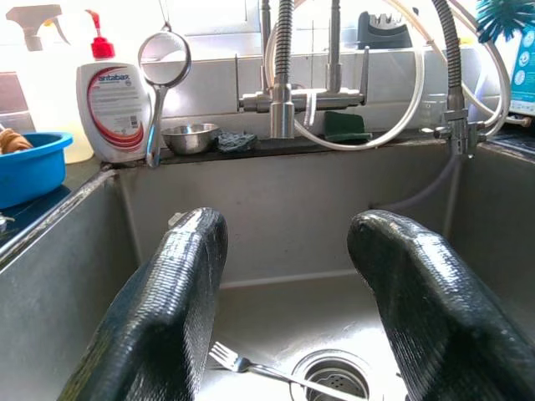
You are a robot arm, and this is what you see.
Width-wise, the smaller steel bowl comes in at 7.1cm.
